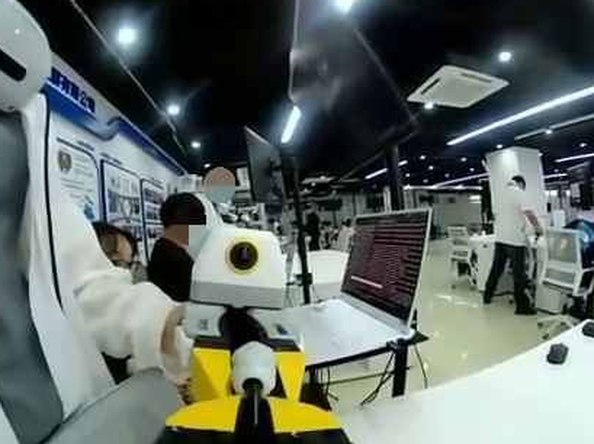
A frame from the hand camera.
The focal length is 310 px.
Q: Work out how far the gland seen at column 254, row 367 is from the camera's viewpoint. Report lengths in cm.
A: I'd say 12.5 cm.
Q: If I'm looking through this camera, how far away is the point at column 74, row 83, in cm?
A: I'd say 207.5 cm.
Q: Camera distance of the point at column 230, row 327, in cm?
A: Its depth is about 22.2 cm.
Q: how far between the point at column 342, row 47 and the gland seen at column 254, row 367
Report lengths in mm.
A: Somewhere around 549 mm.
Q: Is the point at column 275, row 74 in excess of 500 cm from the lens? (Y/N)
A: N.
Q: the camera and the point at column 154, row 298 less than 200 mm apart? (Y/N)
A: N.
